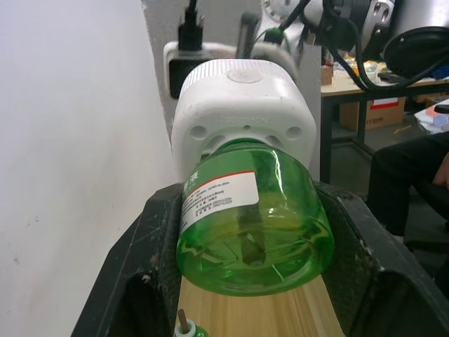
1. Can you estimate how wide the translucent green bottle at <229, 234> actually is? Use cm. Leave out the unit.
3.8
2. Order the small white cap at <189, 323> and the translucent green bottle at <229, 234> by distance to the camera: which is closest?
translucent green bottle
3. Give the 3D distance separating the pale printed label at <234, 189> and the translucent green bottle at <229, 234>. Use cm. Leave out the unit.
1.1
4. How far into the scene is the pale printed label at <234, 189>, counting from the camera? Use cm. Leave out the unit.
7.0
